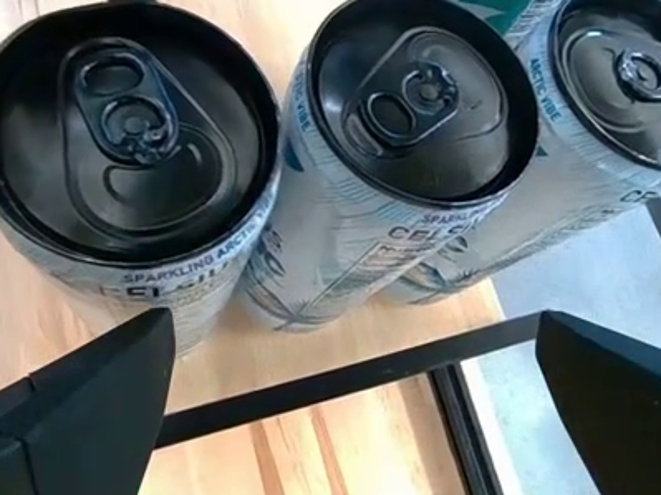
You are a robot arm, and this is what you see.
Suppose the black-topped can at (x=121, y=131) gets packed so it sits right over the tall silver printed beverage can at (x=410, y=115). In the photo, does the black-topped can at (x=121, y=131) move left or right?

right

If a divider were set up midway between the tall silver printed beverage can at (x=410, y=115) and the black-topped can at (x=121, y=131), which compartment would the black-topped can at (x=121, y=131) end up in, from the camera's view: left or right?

left

